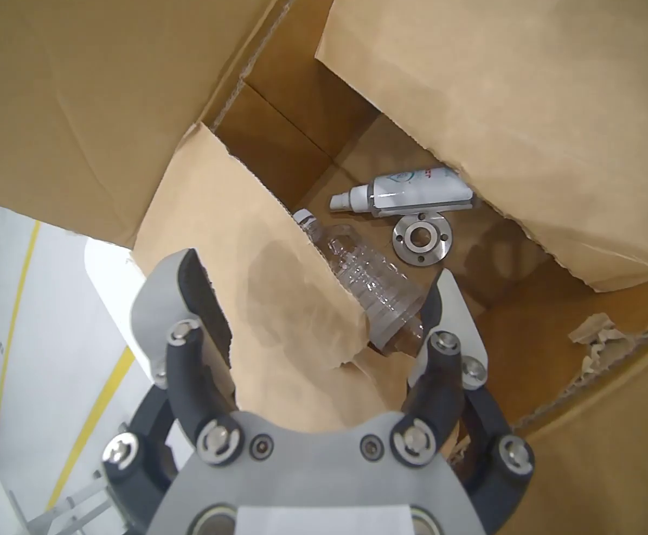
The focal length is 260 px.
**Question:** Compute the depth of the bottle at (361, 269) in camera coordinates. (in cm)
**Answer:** 25.9 centimetres

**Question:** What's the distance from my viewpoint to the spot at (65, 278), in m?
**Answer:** 1.719 metres

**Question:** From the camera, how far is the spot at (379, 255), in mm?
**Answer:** 278 millimetres

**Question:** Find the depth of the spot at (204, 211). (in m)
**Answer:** 0.161 metres

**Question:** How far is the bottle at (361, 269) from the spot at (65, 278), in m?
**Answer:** 2.379 metres

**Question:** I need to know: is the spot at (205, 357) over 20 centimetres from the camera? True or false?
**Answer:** false

